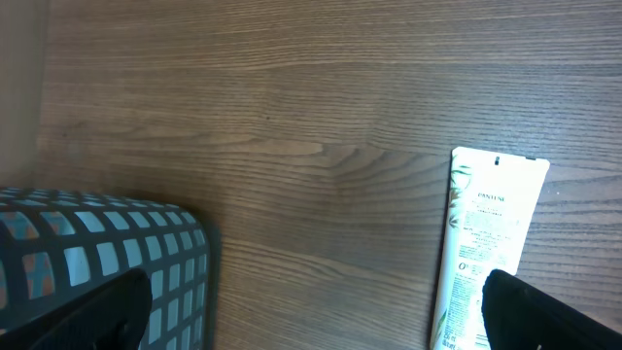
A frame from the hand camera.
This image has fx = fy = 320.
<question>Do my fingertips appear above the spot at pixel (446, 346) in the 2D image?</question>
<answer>Yes.</answer>
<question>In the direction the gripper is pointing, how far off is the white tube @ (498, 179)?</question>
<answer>Roughly 18.3 centimetres.</answer>
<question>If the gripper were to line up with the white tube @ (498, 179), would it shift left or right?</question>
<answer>Right.</answer>
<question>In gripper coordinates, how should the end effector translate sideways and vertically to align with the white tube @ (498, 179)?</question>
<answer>16.7 centimetres to the right, 5.5 centimetres down.</answer>
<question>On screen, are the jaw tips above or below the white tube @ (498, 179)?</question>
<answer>Below.</answer>
